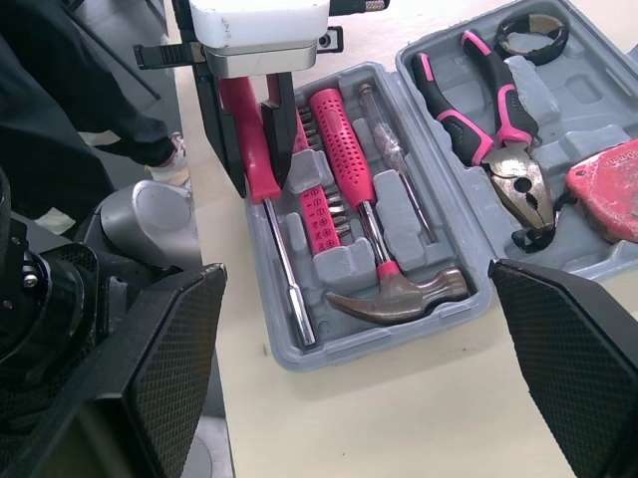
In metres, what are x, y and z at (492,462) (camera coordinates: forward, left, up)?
(0.174, -0.077, -0.101)

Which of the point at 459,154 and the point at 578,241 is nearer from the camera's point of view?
the point at 578,241

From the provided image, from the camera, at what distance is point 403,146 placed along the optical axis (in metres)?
0.249

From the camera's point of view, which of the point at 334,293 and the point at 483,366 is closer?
the point at 483,366

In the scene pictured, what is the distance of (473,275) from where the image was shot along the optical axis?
19.8 centimetres

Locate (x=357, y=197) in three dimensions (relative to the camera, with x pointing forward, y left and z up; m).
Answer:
(0.237, -0.022, 0.025)

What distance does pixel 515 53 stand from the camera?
257mm

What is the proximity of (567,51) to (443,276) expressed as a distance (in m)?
0.179

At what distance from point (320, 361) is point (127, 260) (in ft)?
0.763

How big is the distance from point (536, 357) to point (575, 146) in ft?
0.610

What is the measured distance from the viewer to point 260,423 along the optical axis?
0.206 metres

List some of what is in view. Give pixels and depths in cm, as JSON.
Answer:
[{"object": "steel-headed hammer", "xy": [400, 291], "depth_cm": 20.5}, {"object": "black tape roll", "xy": [534, 35], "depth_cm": 26.7}, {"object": "red tape measure", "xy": [608, 188], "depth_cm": 19.8}]

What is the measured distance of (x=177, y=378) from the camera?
0.225ft

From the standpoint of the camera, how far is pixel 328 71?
1.033 ft

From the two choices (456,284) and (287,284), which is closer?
(456,284)

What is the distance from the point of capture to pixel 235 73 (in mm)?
140

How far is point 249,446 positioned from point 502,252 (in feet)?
0.544

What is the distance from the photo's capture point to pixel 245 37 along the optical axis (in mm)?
124
